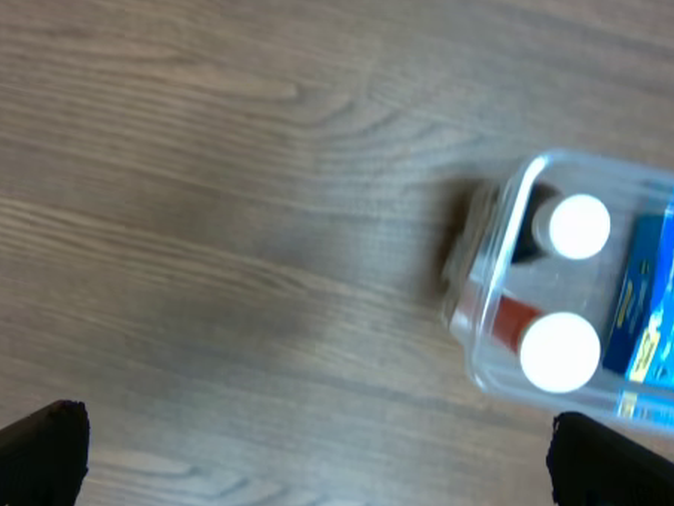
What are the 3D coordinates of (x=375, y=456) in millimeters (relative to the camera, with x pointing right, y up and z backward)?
(28, -151, -359)

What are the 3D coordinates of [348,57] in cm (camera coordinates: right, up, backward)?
(0.8, 13.4, -33.3)

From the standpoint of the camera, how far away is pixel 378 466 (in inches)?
14.18

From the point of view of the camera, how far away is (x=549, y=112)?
0.346 m

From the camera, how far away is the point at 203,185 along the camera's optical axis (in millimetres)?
333

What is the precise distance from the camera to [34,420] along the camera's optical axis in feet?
0.257

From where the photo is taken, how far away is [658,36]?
13.63 inches

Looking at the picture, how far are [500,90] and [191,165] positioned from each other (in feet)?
0.728

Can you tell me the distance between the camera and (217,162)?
0.333 m

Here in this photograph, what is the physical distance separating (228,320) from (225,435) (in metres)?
0.086

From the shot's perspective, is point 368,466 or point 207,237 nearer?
point 207,237

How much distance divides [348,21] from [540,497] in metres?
0.378

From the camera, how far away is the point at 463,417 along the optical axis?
1.185 feet

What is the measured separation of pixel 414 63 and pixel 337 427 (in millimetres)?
266

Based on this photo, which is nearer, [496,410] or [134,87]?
[134,87]

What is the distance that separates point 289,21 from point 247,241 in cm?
15.3

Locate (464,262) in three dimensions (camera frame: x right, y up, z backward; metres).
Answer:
(0.090, -0.007, -0.344)

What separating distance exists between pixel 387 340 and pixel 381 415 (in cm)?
5.7

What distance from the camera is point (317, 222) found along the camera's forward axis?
0.341m

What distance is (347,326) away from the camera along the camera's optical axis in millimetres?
349
